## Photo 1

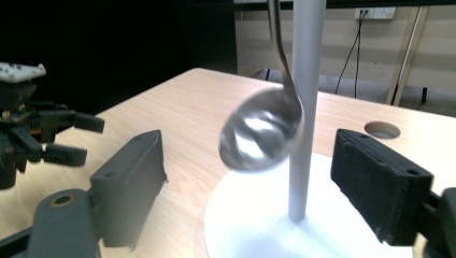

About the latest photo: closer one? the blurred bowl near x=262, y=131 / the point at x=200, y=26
The blurred bowl near x=262, y=131.
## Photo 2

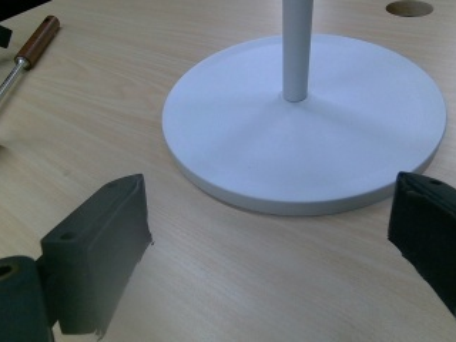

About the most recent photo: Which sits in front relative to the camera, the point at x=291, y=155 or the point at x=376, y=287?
The point at x=376, y=287.
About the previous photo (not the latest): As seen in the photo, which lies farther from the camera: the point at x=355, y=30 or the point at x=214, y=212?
The point at x=355, y=30.
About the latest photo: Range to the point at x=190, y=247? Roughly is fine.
About 0.17 m.
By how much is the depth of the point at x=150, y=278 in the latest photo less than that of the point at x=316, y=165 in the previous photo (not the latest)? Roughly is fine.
0.15 m.
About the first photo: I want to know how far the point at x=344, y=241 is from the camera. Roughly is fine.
About 0.22 m.
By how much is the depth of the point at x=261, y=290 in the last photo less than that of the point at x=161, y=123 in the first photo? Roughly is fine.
0.34 m.
